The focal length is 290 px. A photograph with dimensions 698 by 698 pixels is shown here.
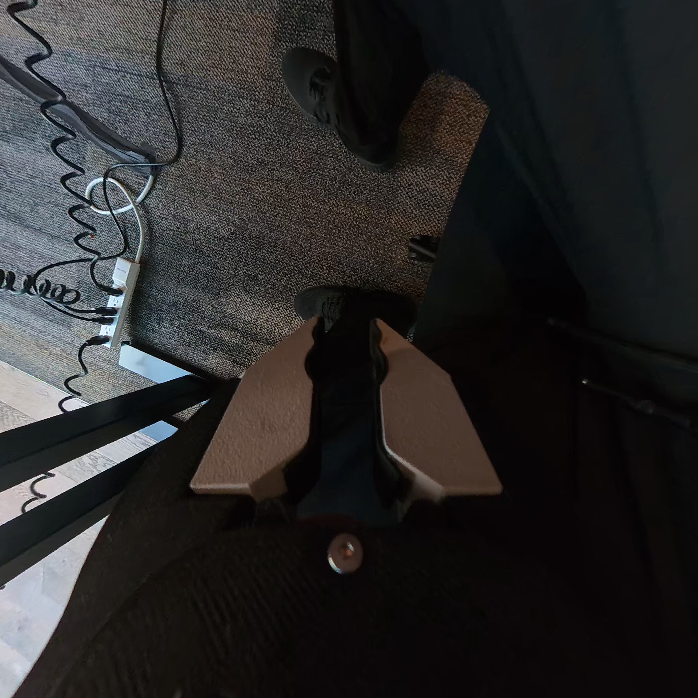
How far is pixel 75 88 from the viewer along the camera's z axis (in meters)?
0.806

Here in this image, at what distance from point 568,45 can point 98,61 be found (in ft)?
3.916

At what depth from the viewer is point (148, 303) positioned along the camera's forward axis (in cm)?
85.9

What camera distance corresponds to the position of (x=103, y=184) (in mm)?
820

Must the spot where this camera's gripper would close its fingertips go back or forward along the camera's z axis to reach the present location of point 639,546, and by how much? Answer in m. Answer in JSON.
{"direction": "back", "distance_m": 0.045}

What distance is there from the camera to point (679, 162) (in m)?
0.090

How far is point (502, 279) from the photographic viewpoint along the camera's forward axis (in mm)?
172

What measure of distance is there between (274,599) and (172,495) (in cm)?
3.2

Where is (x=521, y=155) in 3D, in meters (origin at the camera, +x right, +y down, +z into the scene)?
(0.084, -0.094, 0.142)

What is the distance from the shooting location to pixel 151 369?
86.8 centimetres

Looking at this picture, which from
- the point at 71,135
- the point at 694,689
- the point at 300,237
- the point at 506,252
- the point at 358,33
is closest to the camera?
the point at 694,689

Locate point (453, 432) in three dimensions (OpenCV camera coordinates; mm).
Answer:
(27, 22, 77)

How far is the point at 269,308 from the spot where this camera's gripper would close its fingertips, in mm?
652

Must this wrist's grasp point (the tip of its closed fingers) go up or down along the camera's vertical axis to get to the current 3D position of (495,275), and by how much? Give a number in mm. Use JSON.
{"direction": "up", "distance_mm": 29}

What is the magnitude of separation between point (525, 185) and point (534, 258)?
0.127 ft

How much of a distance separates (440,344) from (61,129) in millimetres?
1276

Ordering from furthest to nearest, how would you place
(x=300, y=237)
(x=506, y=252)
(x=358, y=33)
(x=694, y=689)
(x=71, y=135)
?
(x=71, y=135) > (x=300, y=237) > (x=358, y=33) > (x=506, y=252) > (x=694, y=689)

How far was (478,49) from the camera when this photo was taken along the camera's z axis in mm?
136

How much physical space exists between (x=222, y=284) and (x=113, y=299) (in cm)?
33.5

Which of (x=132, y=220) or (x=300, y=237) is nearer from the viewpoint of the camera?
(x=300, y=237)

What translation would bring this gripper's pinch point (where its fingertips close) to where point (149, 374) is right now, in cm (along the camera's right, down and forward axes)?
(-59.6, 9.1, 72.2)

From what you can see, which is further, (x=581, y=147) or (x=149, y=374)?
(x=149, y=374)

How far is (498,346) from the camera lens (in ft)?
0.517

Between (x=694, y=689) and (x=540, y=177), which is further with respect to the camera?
(x=540, y=177)

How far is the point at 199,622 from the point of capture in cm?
4.2

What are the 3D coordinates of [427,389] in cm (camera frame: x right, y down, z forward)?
(2.4, 1.3, 9.0)

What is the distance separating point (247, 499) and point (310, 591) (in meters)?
0.024
